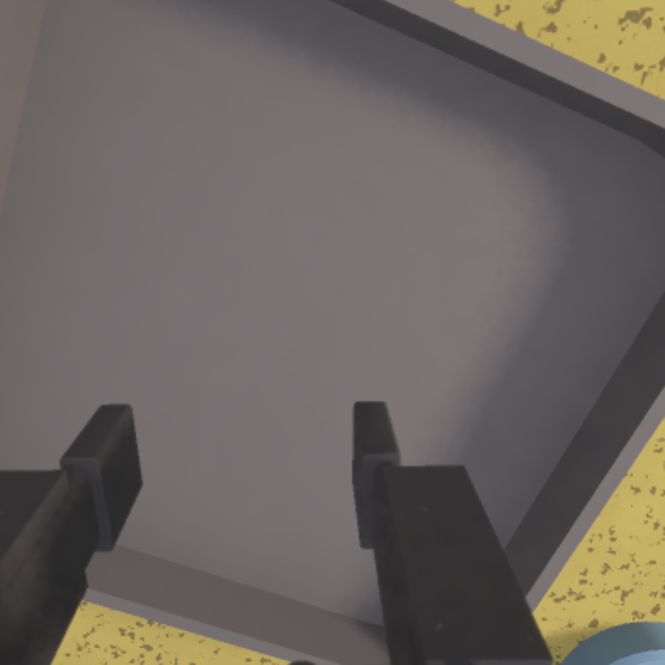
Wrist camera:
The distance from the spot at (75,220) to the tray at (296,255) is 9.0cm.
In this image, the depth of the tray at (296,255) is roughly 22.3cm.
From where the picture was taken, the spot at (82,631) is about 28.7cm away.
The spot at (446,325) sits 23.6cm from the camera.
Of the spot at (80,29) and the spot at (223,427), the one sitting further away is the spot at (223,427).
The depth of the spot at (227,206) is 21.5cm.
